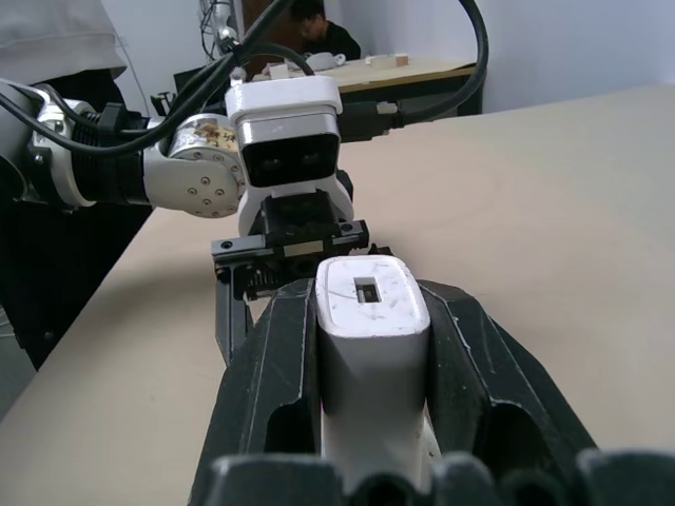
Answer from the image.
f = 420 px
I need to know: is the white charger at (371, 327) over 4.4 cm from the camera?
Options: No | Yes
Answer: Yes
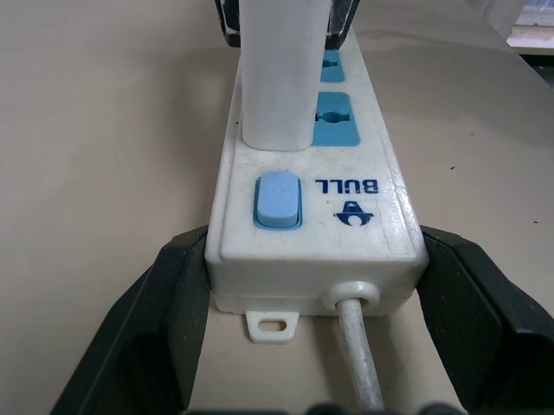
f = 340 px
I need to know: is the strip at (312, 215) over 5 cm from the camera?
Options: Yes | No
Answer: Yes
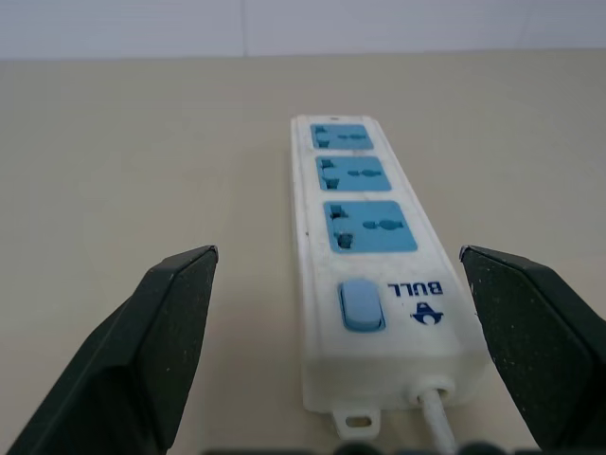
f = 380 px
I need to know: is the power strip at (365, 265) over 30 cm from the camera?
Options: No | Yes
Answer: No
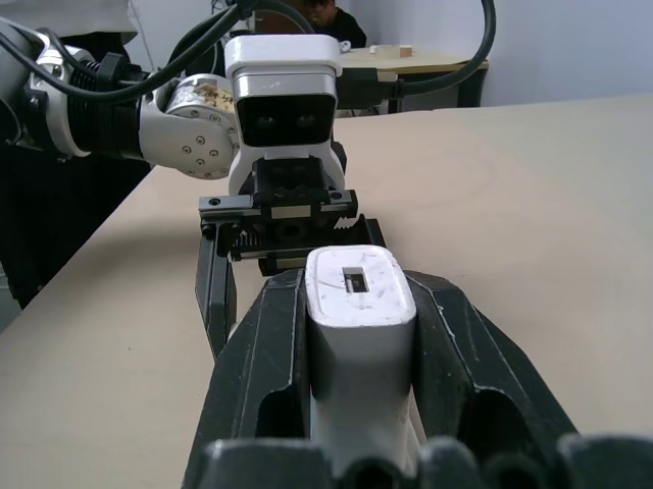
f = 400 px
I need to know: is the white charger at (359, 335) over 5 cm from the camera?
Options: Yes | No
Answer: Yes
